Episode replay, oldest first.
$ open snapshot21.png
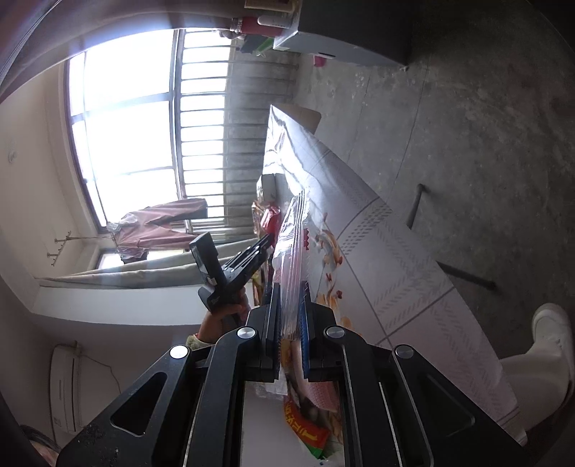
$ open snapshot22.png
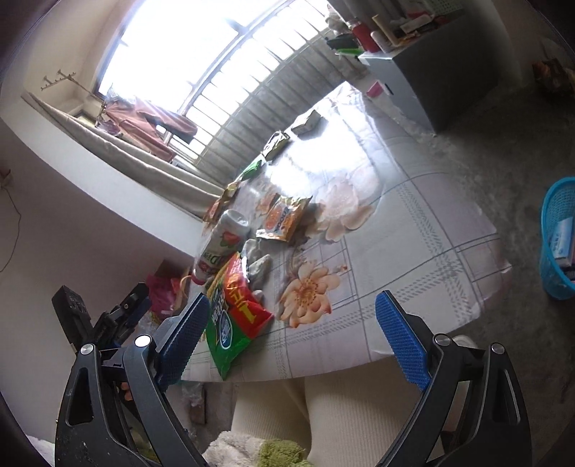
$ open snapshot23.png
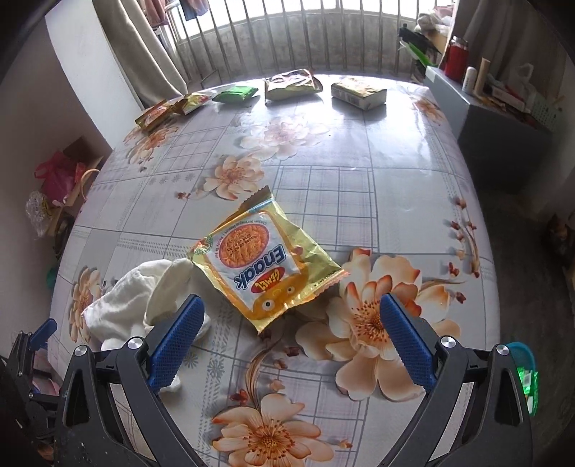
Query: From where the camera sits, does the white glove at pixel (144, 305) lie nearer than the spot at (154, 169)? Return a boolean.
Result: True
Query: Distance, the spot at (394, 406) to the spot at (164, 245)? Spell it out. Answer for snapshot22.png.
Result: One hundred twenty-eight centimetres
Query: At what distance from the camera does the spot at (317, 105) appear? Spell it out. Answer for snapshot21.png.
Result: One hundred twenty-one centimetres
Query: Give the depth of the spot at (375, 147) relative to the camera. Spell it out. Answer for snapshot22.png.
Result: Twenty-seven centimetres
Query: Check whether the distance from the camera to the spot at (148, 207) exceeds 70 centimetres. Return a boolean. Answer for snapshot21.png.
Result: True
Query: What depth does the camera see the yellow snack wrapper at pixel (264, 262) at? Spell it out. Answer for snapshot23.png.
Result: Sixteen centimetres
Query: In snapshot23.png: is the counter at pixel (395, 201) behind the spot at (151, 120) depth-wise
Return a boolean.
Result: False
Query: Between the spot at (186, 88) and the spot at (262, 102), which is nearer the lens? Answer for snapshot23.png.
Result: The spot at (262, 102)
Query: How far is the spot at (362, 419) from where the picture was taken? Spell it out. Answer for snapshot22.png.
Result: Fifteen centimetres
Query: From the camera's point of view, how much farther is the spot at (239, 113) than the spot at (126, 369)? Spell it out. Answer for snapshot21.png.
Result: Seventy-two centimetres
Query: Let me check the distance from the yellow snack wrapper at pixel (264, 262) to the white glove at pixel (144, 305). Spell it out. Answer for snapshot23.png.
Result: Eleven centimetres
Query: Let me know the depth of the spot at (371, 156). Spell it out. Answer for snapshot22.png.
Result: Twenty-seven centimetres
